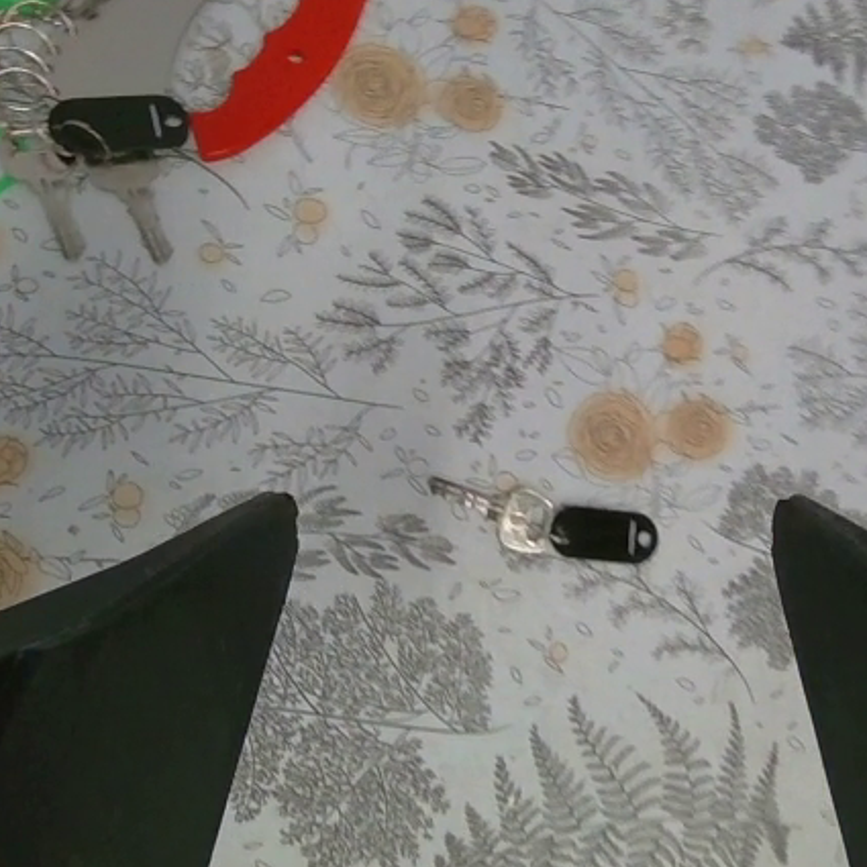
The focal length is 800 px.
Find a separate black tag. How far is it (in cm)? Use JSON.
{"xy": [582, 533], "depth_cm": 33.0}
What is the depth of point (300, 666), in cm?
29.3
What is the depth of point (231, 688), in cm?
12.1
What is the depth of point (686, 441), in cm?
35.3
